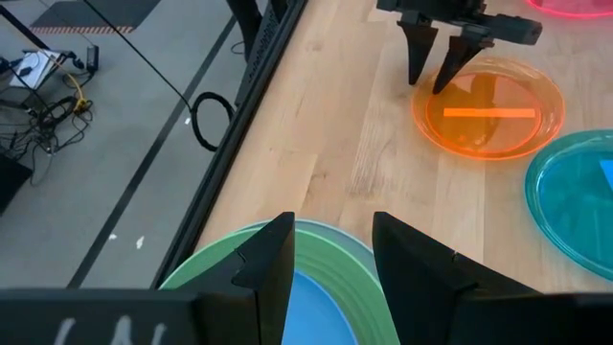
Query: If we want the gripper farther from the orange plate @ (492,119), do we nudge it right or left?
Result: Left.
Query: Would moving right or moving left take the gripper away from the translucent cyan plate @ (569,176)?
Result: Left.
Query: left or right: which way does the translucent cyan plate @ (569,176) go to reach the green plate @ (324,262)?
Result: Left.
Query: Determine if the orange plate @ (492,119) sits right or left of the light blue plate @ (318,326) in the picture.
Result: Right.
